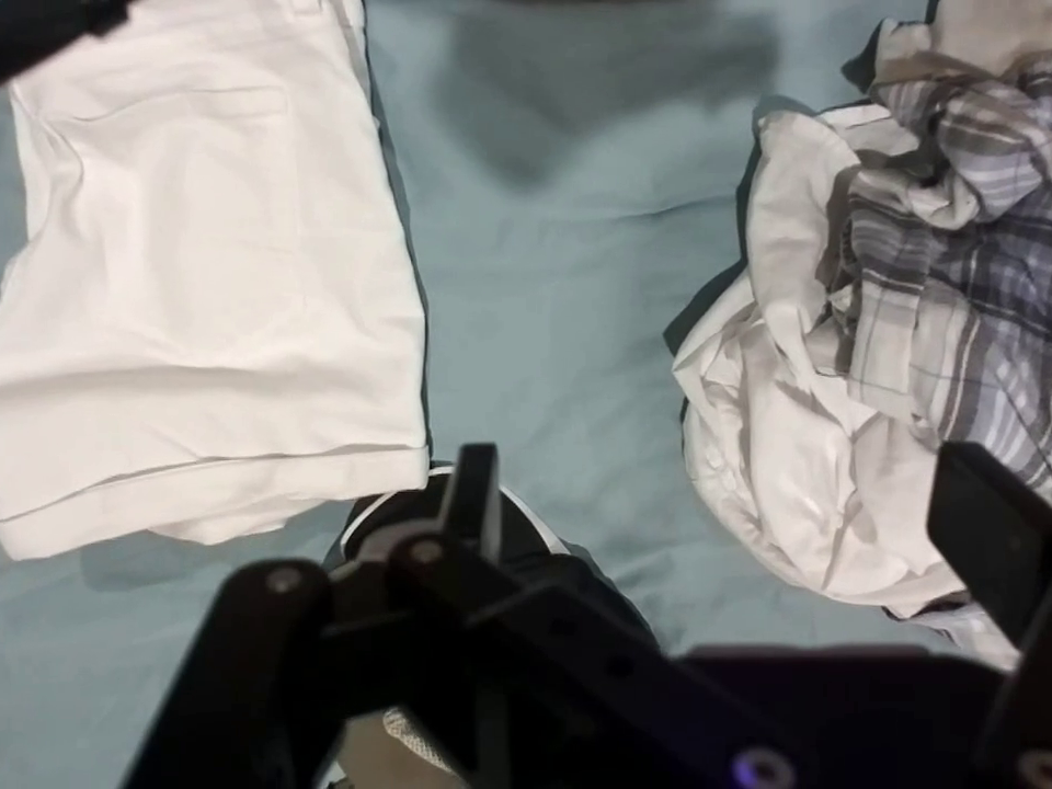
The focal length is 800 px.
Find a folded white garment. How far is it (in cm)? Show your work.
Pixel: (214, 275)
Opposite edges: (1, 287), (408, 253)
Size in the image = √((408 − 1)² + (287 − 253)²) = 408 px
Actual size ≈ 22.5 cm
Distance from the camera = focal length × actual size / size in the image = 800 × 22.5 / 408 = 44.1 cm
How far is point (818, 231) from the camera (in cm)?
44.3
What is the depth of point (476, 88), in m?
0.467
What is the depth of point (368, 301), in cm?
47.2
